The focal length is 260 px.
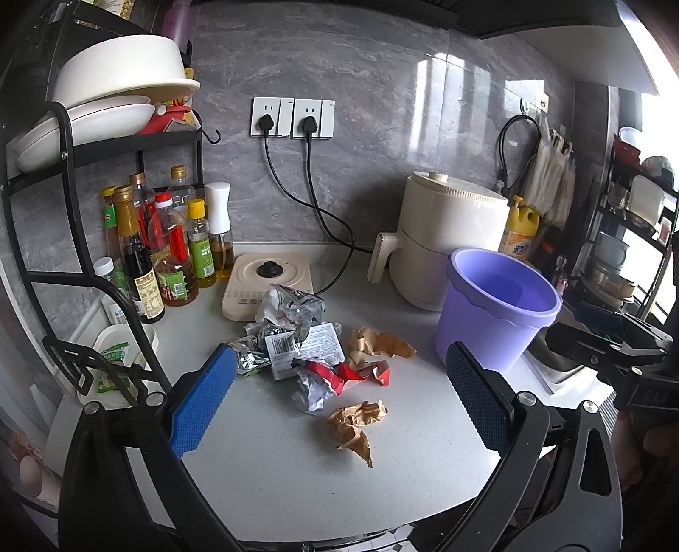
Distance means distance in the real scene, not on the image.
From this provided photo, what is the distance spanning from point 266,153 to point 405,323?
449mm

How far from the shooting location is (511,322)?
0.864ft

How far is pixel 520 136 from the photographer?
0.560m

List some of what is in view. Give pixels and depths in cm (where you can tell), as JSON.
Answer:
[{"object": "black dish rack", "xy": [106, 145]}, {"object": "white air fryer", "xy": [446, 242], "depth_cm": 43.5}, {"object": "crumpled brown paper", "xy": [355, 425]}, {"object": "white labelled packet", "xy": [306, 348], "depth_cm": 35.5}, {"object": "empty purple bucket", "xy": [497, 306], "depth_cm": 27.0}]

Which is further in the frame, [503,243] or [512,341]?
[503,243]

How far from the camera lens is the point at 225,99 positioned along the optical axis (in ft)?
1.390

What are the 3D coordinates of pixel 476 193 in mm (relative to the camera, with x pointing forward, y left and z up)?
(399, -242, 138)

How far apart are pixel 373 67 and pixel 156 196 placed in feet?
1.676

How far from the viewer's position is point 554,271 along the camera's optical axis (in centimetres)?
61.8

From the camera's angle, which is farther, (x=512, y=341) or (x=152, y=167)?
(x=152, y=167)

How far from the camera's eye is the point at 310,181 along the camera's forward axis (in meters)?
0.553

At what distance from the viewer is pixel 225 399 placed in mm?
299

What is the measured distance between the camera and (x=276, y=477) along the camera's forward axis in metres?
0.217

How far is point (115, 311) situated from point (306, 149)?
50.2 centimetres

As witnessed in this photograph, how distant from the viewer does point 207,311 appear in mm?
445

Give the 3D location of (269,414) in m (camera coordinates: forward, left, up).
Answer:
(0.292, 0.090, -0.182)

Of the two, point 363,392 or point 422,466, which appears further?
point 363,392

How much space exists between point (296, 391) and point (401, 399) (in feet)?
0.484
